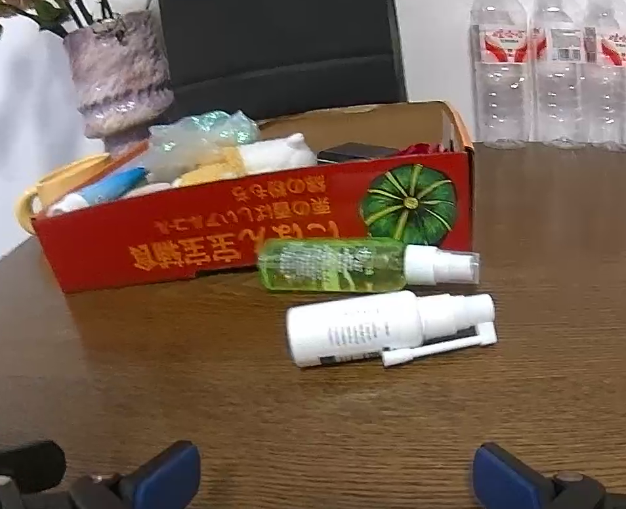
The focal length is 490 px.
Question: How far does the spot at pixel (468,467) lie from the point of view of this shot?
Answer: About 0.158 meters.

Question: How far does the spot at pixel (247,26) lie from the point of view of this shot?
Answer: About 0.479 meters.

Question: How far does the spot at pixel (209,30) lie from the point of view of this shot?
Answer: About 0.489 meters.

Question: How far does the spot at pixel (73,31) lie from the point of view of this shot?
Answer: About 0.507 meters.

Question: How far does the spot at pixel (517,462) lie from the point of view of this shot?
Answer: About 0.104 meters.

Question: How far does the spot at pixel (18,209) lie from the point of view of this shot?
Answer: About 0.510 meters.

